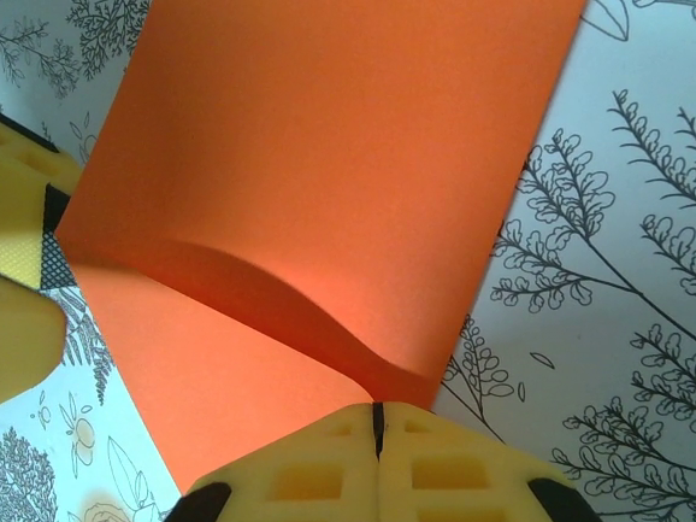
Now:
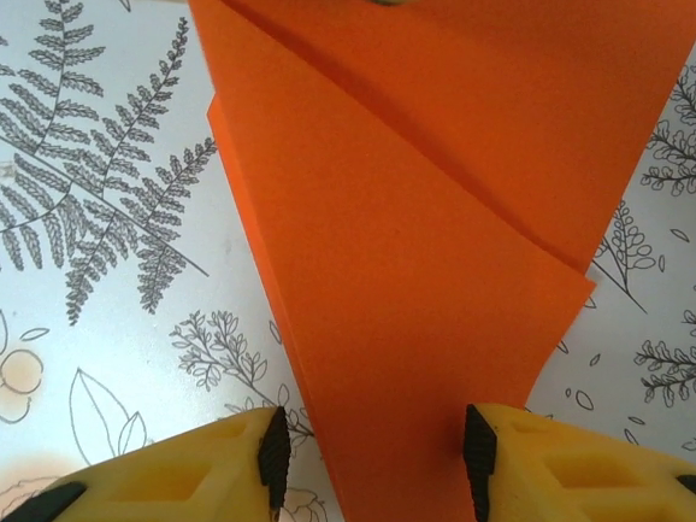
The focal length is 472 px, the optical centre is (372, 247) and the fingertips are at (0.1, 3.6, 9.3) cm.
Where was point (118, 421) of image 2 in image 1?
[132, 475]
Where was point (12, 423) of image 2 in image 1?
[87, 465]
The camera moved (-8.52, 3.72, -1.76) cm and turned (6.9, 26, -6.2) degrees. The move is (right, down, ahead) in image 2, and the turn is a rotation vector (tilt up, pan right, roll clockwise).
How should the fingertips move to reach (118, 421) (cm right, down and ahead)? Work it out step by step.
In image 1: (132, 475)
Lens distortion: small
Corrected for the turn = (132, 475) rotated by (-6.9, -26, 6.2) degrees = (-356, 638)
Disparity in x = -356 - 118 = -474 px
Pixels from centre = -356 - 372 = -728 px
Depth = (focal length · move right - pixels from centre · move ahead) / disparity = (472 · (-8.52) - (-728) · (-1.76)) / (-474) = (-4021.44 - 1281.28) / (-474) = -5302.72 / (-474) = 11.2 cm
Right of the camera = (x - centre x) · depth / focal length = (118 - 372) · 11.2 / 472 = -6.0 cm
Down from the camera = (y - centre y) · depth / focal length = (421 - 247) · 11.2 / 472 = 4.1 cm
From the fingertips = (right, down, depth) - fingertips = (-6.0, 4.1, 11.2) - (0.1, 3.6, 9.3) = (-6.1, 0.5, 1.9) cm
If I closed now, would that point be between the fingertips? no
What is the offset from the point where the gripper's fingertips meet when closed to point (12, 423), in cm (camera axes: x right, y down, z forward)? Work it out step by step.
In image 1: (87, 465)
Lens distortion: small
Corrected for the turn = (87, 465) rotated by (-6.9, -26, 6.2) degrees = (-474, 637)
Disparity in x = -474 - 12 = -486 px
Pixels from centre = -474 - 372 = -846 px
Depth = (focal length · move right - pixels from centre · move ahead) / disparity = (472 · (-8.52) - (-846) · (-1.76)) / (-486) = (-4021.44 - 1488.96) / (-486) = -5510.4 / (-486) = 11.3 cm
Right of the camera = (x - centre x) · depth / focal length = (12 - 372) · 11.3 / 472 = -8.6 cm
Down from the camera = (y - centre y) · depth / focal length = (423 - 247) · 11.3 / 472 = 4.2 cm
From the fingertips = (right, down, depth) - fingertips = (-8.6, 4.2, 11.3) - (0.1, 3.6, 9.3) = (-8.7, 0.6, 2.0) cm
If I closed now, would that point be between the fingertips? no
